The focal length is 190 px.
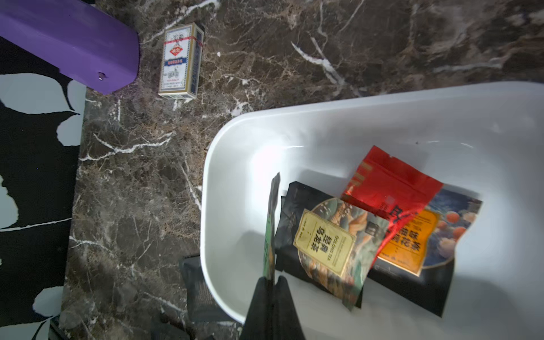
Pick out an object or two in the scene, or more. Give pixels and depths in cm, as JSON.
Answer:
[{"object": "box", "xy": [323, 129], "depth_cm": 16.4}, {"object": "green sachet", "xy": [269, 235], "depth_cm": 9.6}]

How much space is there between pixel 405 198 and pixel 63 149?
0.61 metres

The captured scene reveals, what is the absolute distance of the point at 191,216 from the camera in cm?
27.0

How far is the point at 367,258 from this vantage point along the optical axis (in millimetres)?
151

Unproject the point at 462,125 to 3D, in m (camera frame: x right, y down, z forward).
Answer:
(0.131, -0.030, 0.129)

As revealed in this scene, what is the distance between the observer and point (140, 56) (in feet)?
1.07

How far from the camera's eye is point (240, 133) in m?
0.18

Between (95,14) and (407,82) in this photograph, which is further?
(95,14)

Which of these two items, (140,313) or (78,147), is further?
(78,147)

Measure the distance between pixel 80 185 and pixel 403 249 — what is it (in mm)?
560

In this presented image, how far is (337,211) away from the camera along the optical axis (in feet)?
0.54

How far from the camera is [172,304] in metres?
0.28

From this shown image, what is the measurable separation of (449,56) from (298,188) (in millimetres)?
164

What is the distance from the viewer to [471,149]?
14.7cm

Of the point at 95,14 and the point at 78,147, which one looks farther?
the point at 78,147

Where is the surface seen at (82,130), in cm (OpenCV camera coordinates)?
(-39.2, -8.5, 39.9)

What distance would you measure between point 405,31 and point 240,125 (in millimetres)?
170

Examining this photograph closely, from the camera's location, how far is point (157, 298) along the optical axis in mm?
292
